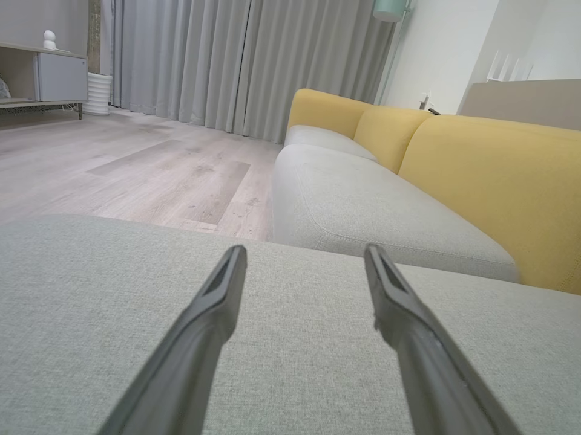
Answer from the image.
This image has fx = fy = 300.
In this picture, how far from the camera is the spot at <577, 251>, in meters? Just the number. 0.614
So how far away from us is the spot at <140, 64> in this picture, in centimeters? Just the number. 332.3
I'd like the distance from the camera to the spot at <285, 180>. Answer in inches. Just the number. 42.0
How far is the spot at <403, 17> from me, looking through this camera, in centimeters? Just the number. 276.5
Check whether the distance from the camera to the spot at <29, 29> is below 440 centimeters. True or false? true
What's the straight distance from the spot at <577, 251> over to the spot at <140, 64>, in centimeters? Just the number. 395.5
